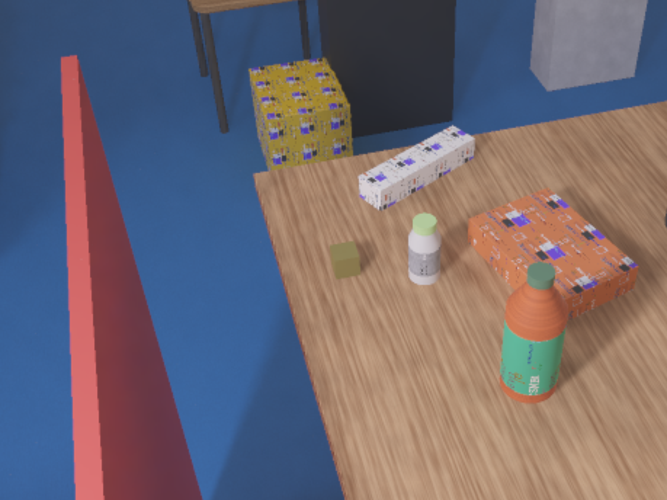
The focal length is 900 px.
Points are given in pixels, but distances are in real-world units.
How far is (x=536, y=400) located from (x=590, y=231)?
0.28 m

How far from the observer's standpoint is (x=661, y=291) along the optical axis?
114.7 centimetres

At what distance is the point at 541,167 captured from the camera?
53.67 inches

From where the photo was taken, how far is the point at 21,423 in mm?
2209

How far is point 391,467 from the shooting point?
3.212 ft

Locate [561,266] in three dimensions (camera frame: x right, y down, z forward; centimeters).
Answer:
(29.2, 2.2, 113.4)

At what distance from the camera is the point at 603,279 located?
111.1cm

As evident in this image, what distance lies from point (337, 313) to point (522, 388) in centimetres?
26.6

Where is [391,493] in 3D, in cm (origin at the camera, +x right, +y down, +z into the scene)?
(6.2, 25.7, 95.5)

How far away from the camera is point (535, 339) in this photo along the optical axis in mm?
956

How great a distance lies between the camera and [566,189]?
131.9 cm

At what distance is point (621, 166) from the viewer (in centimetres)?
135.4

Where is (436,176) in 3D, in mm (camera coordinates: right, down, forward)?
(155, -111, 1351)

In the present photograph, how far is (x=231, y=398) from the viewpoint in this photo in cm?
221.5
